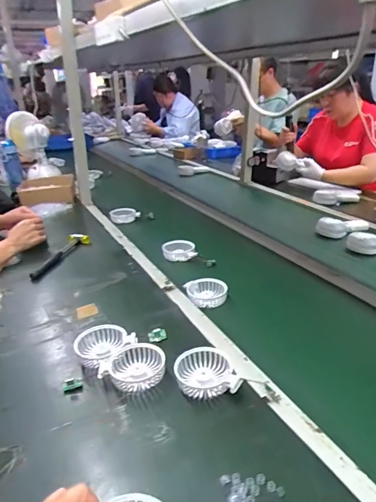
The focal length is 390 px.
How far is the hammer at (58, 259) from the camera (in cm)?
106.8
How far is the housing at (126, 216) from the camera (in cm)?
145.0
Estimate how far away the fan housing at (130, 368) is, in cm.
63.5
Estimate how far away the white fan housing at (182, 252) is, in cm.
111.3
